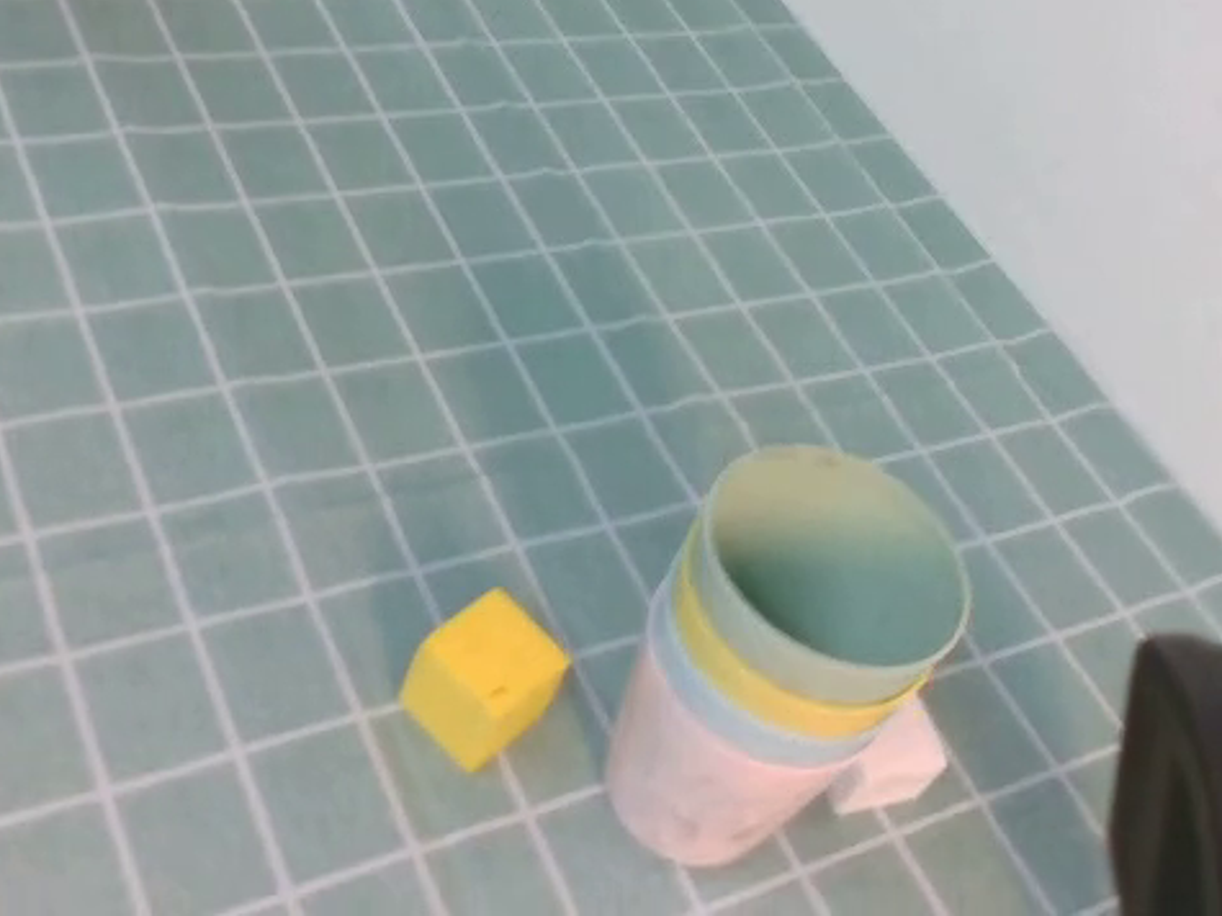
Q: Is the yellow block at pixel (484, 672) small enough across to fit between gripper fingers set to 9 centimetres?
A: Yes.
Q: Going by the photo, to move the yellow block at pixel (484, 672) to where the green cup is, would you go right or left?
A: right
